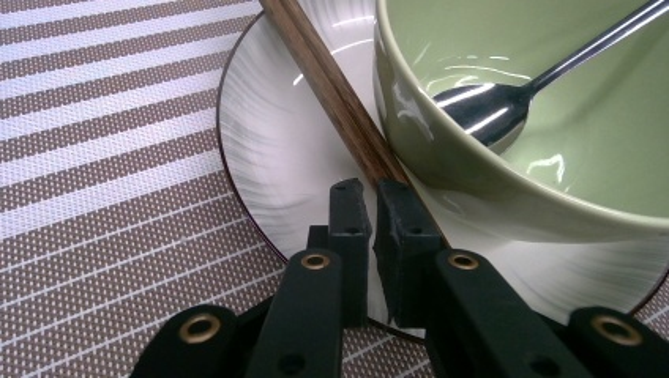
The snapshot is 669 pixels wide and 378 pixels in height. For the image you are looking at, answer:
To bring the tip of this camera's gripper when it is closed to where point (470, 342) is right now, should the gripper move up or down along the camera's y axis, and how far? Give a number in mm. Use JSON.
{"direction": "down", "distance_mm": 18}

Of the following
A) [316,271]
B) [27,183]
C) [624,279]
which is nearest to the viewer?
[316,271]

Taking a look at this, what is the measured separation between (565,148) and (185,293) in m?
0.17

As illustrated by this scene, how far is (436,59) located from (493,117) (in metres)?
0.04

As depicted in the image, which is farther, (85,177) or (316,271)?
(85,177)

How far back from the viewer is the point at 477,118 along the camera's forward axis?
12.9cm

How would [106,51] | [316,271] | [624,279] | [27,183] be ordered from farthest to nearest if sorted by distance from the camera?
[106,51]
[27,183]
[624,279]
[316,271]

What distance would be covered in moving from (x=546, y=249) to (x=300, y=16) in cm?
13.7

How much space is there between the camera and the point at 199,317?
61 mm

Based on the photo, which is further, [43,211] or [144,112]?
[144,112]

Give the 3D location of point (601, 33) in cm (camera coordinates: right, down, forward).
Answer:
(9.9, -5.8, 12.6)

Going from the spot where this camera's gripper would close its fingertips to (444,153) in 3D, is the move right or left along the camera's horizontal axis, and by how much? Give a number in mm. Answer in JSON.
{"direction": "right", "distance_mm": 17}

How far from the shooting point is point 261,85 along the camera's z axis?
14.6cm

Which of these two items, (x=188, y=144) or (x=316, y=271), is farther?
(x=188, y=144)

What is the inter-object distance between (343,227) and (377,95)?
5.4cm

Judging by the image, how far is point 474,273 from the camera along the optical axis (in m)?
0.07

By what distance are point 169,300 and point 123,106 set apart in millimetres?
93

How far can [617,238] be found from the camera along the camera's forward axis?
0.09 metres

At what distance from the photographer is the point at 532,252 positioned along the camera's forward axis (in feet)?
0.45

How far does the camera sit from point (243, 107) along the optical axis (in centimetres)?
13.6

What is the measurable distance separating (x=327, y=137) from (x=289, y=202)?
0.123 feet

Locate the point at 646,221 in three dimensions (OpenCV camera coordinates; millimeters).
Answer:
(66, 7, 72)

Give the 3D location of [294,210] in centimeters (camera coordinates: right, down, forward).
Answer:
(-1.5, 0.8, 12.9)

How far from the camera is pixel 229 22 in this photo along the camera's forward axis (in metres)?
0.19

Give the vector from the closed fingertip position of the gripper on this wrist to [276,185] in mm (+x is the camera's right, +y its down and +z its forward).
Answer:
(-33, -8, 19)

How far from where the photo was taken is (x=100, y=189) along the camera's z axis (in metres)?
0.14

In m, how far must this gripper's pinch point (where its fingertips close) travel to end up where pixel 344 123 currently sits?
0.03
